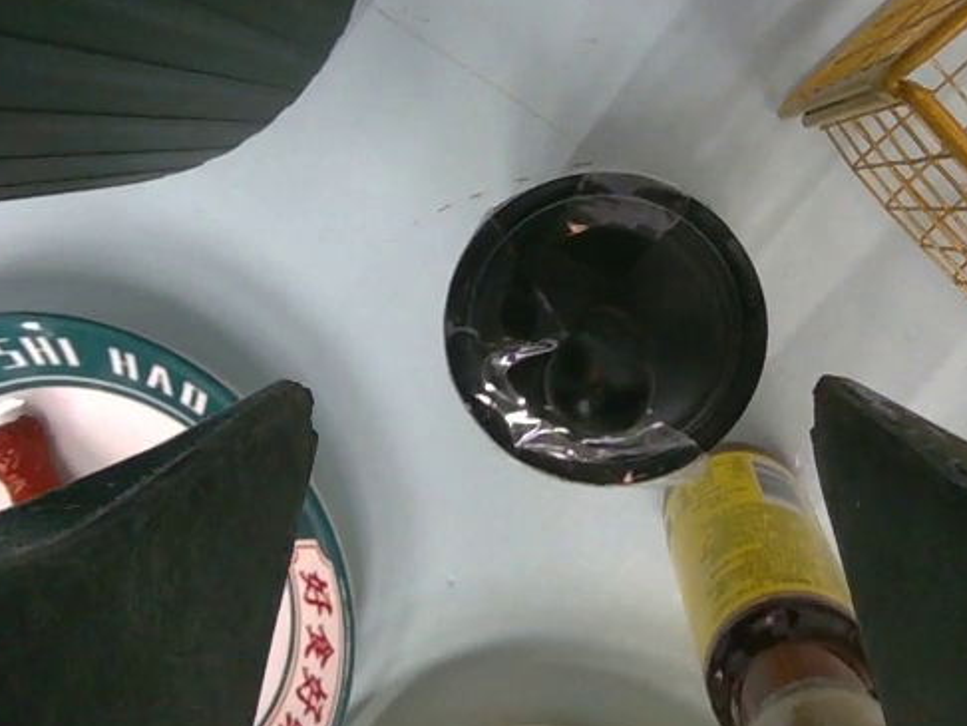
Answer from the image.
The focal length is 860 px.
Swinging the camera to the right, is the yellow-labelled bottle near column 749, row 571 lost from view later or earlier than the middle of the current shot?
Answer:
later
With y growing downward, would a filter keeping objects whose y is greater than the y of the yellow-labelled bottle near column 749, row 571 keep the small jar near column 603, row 321?
Answer:
no
If the yellow-labelled bottle near column 749, row 571 slid sideways at a constant speed, which way, left or right, would get it out of the photo later?
Answer:
left
